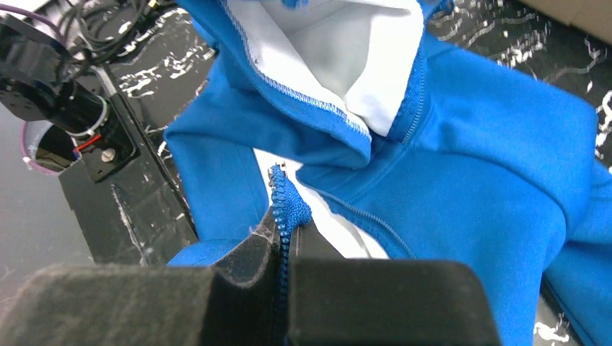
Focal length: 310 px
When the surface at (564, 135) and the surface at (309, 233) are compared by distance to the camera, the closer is the surface at (309, 233).
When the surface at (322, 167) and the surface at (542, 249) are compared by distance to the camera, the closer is the surface at (542, 249).
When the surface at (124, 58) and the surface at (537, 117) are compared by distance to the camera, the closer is the surface at (537, 117).
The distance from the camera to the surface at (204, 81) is 42.8 centimeters.
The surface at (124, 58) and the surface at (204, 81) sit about 16.6 centimeters from each other.
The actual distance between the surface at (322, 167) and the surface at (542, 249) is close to 19.8 centimeters.
